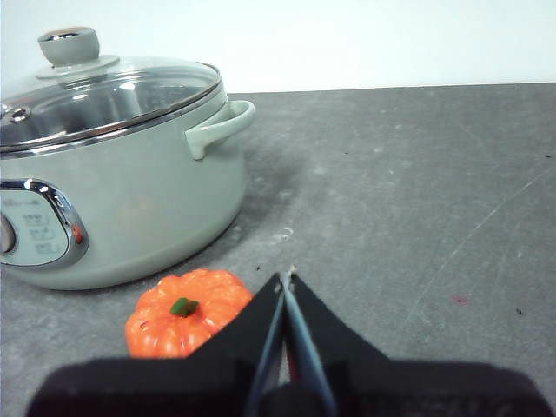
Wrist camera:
finger alignment to the pumpkin: Left by 2.3 inches, down by 2.6 inches
approach-axis distance from the jaw tips to the pot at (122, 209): 5.9 inches
required lateral move for the pot: Left
remaining fingertip advance to the pumpkin: 2.9 inches
